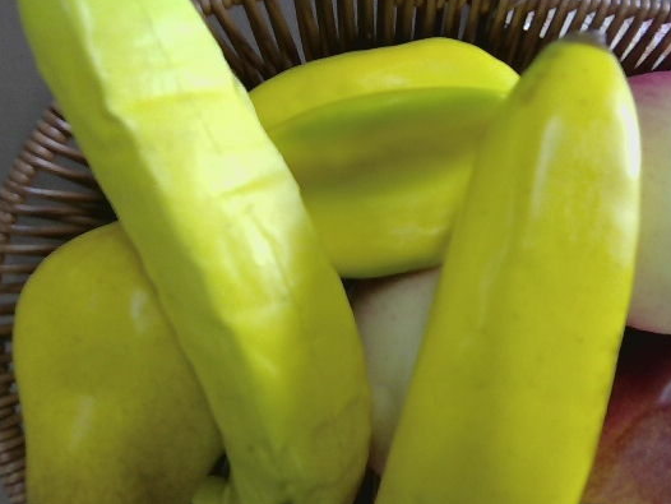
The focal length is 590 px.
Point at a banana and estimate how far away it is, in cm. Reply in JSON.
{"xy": [507, 403], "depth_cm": 10.2}
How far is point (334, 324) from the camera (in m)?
0.136
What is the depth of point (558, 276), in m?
0.101
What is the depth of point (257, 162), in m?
0.134
